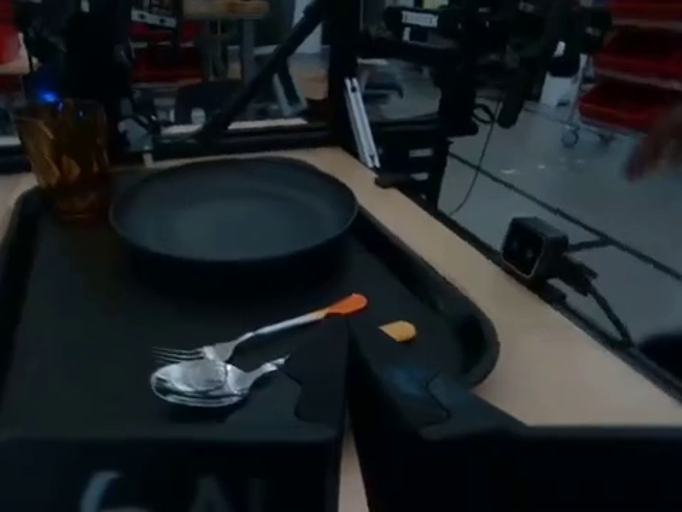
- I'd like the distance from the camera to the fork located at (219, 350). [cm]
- approximately 33.4 cm
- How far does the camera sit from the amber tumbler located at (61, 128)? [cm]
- approximately 47.3 cm
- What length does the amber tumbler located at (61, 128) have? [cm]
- approximately 12.7 cm
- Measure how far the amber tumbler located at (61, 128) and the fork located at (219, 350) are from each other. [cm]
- approximately 31.1 cm
